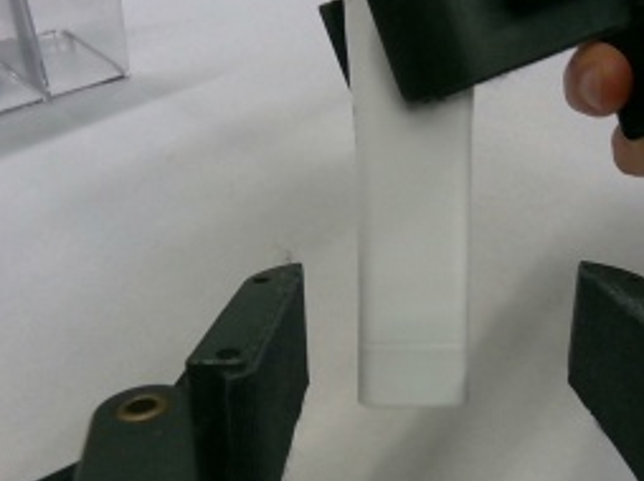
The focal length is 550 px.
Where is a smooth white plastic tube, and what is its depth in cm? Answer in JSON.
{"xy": [412, 137], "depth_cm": 9.6}
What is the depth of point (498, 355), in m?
0.198
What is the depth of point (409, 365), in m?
0.104
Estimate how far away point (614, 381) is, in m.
0.089
